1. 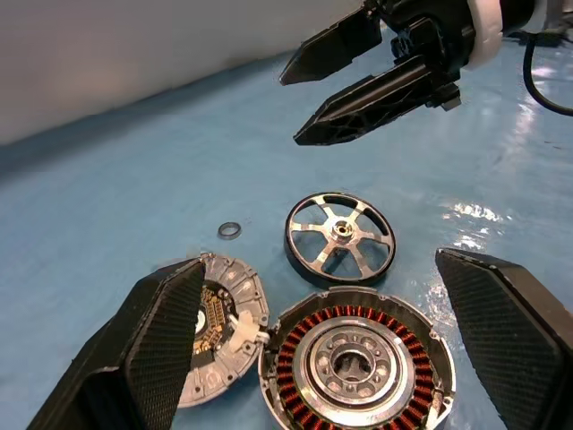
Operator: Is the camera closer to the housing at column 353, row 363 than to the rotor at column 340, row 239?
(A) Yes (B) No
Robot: (A) Yes
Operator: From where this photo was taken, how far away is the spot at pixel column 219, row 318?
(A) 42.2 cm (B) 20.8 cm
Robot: (B) 20.8 cm
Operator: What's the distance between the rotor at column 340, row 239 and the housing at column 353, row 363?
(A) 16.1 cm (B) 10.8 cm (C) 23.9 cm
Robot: (B) 10.8 cm
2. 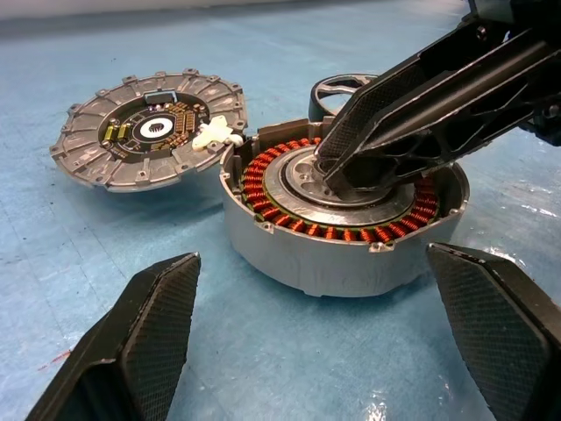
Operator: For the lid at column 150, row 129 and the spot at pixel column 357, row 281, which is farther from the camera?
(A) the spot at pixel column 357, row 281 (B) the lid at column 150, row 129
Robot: (B) the lid at column 150, row 129
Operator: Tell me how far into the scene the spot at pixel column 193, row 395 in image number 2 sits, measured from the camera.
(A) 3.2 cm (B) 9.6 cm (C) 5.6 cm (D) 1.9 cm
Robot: (B) 9.6 cm
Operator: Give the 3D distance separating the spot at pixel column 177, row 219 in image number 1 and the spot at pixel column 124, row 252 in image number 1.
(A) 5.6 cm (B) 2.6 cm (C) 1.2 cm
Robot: (A) 5.6 cm
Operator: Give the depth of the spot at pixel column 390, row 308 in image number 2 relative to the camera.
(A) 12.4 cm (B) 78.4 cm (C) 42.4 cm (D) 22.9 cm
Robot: (A) 12.4 cm
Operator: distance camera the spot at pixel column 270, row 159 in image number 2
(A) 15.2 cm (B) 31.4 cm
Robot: (A) 15.2 cm
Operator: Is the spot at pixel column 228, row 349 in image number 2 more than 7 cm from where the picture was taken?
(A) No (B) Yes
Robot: (B) Yes
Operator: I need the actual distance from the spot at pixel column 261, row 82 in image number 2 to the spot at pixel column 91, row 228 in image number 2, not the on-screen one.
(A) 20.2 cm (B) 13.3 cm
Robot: (A) 20.2 cm
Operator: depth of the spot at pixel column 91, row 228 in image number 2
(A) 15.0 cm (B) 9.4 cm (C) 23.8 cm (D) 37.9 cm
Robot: (A) 15.0 cm
